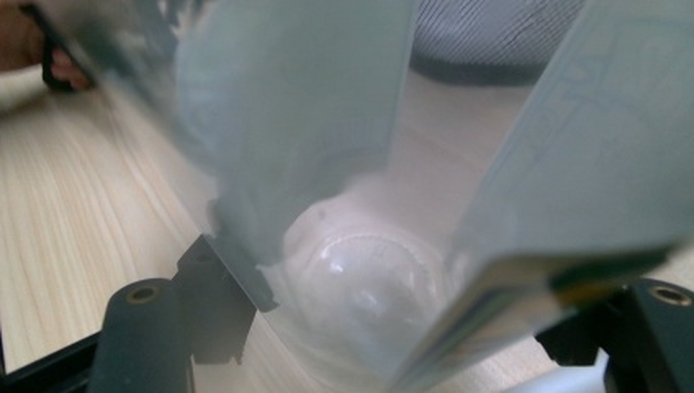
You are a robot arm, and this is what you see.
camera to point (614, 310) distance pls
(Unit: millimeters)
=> 71
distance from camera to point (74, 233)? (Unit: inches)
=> 7.9
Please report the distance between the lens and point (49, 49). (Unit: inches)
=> 10.7
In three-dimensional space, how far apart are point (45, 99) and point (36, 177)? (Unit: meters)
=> 0.105
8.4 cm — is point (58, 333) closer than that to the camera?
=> Nope.
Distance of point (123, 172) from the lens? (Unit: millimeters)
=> 228
